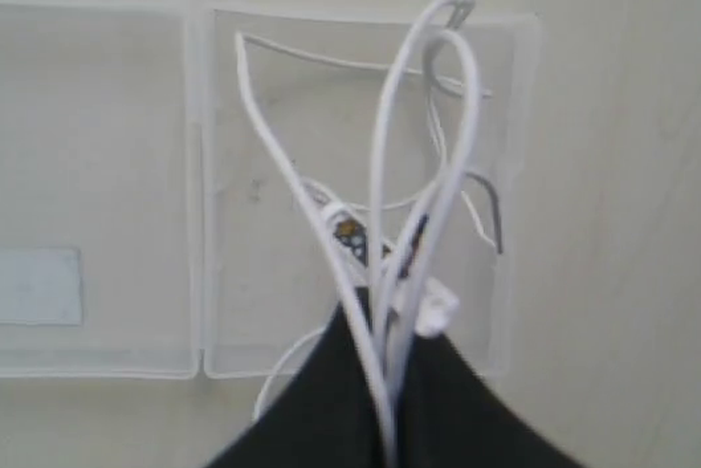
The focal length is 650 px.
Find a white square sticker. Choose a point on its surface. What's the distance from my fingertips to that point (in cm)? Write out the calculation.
Where the fingertips would meet: at (382, 335), depth ≈ 12.0 cm
White square sticker: at (27, 285), depth ≈ 19.8 cm
Forward = object depth - fingertip depth = 19.8 - 12.0 = 7.8 cm
Right of the fingertips ≈ -10.6 cm
Down from the fingertips ≈ 0.6 cm
Straight-line distance = √(forward² + right² + down²) = √(7.8² + (-10.6)² + 0.6²) = 13.2 cm
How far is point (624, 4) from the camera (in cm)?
19.7
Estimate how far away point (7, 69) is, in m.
0.18
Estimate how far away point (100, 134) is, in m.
0.19
